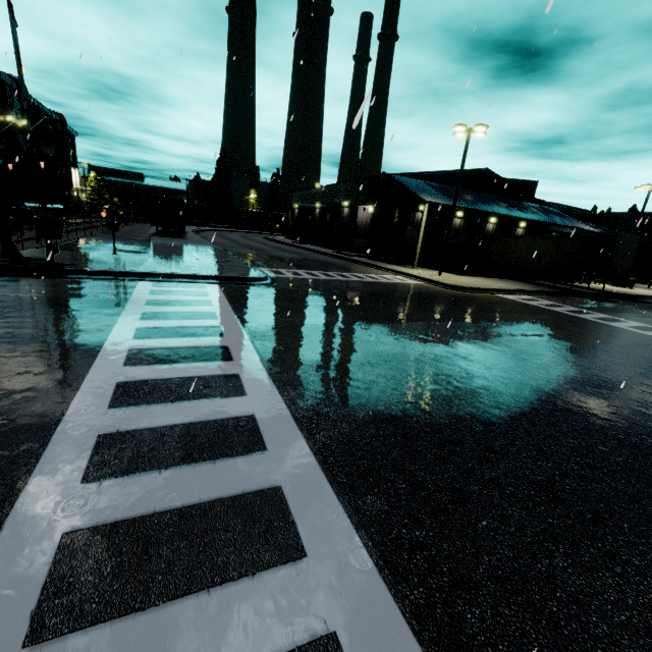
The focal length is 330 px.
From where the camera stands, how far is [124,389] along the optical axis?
16.3ft

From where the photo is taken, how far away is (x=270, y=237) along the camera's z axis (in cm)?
5412

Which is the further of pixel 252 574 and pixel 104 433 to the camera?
pixel 104 433

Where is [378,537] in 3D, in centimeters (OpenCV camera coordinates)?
(49, 196, 302)

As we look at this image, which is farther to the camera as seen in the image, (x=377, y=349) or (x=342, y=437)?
(x=377, y=349)

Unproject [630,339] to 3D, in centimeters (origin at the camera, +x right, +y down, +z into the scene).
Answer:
(1132, 51, 1214)

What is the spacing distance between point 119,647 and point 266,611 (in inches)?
36.2

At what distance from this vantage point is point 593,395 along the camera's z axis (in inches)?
265

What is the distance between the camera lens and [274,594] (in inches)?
96.7

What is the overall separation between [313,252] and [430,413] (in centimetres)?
3329

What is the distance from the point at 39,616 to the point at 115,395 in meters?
3.01

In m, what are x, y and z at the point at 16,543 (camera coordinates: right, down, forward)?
(-2.47, 1.74, 2.60)

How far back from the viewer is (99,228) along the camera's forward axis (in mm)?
31531

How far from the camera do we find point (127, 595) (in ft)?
7.69

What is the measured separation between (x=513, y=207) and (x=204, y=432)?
3834cm

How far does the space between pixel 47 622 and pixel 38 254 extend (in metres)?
16.7

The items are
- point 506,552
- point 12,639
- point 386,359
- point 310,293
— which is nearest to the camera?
point 12,639

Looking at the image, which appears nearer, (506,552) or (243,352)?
(506,552)

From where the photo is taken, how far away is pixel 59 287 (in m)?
10.2

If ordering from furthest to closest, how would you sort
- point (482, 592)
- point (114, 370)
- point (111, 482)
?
point (114, 370) → point (111, 482) → point (482, 592)

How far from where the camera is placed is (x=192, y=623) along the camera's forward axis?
87.5 inches

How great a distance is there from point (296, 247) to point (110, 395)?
38.8 m

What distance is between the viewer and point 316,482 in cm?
359
